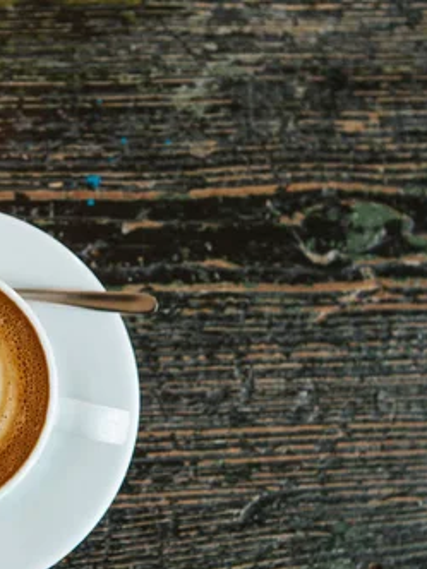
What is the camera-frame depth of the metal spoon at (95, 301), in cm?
53.7
